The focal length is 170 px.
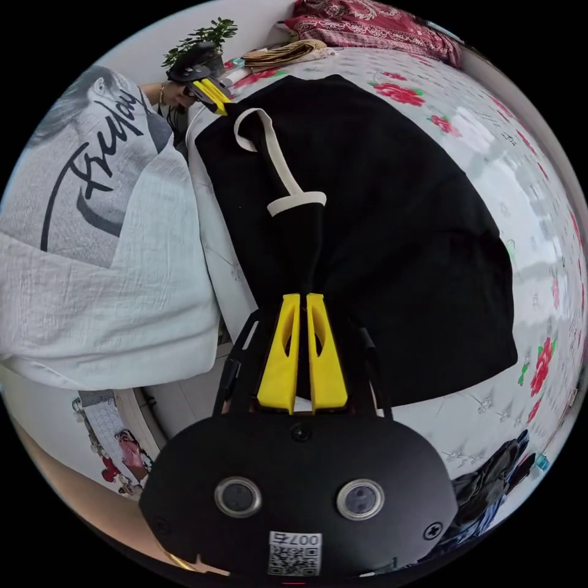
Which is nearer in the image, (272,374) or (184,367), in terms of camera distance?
(272,374)

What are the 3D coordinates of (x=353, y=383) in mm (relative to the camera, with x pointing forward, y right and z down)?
(64, 25, 34)

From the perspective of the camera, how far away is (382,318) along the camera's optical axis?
14.8cm

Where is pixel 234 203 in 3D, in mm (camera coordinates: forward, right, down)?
(165, -64, -108)

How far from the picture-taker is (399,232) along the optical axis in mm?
141

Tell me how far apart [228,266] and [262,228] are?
5.6 cm

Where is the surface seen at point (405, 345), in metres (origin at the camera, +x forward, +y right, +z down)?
(0.144, 0.110, 0.043)

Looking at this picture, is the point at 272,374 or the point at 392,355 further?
the point at 392,355

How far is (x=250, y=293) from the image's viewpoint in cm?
17.3

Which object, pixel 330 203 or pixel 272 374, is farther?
pixel 330 203

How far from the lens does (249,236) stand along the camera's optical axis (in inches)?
6.34

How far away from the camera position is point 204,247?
0.614 feet

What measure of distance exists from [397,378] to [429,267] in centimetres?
11.5

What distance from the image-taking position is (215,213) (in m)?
0.178

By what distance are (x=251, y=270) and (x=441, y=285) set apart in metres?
0.191

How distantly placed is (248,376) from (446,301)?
0.188m

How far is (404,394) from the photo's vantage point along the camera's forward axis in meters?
0.145

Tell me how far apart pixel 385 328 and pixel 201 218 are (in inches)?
9.61

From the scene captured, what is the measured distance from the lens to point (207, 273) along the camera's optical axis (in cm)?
19.2

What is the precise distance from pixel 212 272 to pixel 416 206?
0.237 m

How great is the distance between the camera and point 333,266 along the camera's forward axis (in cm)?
15.4
